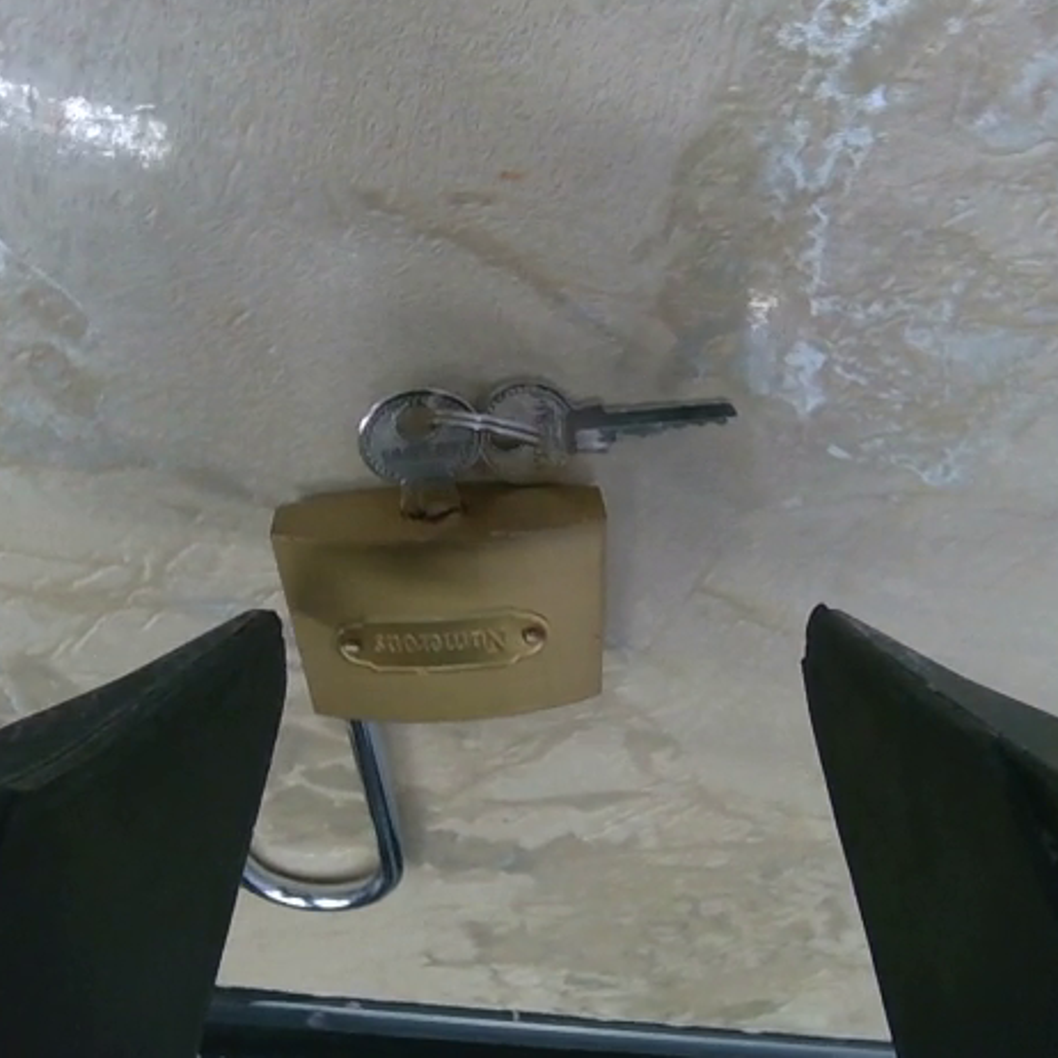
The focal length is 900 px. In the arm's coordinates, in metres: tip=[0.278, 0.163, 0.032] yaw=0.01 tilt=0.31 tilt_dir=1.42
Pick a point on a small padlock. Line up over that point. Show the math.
Small padlock: at (466, 612)
Going straight down, the gripper lands at: (540, 594)
Offset right in the picture ≈ -0.013 m
Offset up in the picture ≈ -0.004 m
Picture right, in the arm's axes = (cos(yaw), sin(yaw)) = (cos(0.01), sin(0.01)) = (1.000, 0.010)
Picture up, in the arm's axes = (-sin(yaw), cos(yaw)) = (-0.010, 1.000)
Move = offset right × picture right + offset up × picture up = -0.013 × (1.000, 0.010) + (-0.004) × (-0.010, 1.000) = (-0.013, -0.004) m
New position = tip + move = (0.278, 0.163) + (-0.013, -0.004) = (0.265, 0.159) m
Length of the move = √((-0.013)² + (-0.004)²) = 0.014 m
Lined up before the move (within 0.02 m)? 0.014 < 0.02, so yes
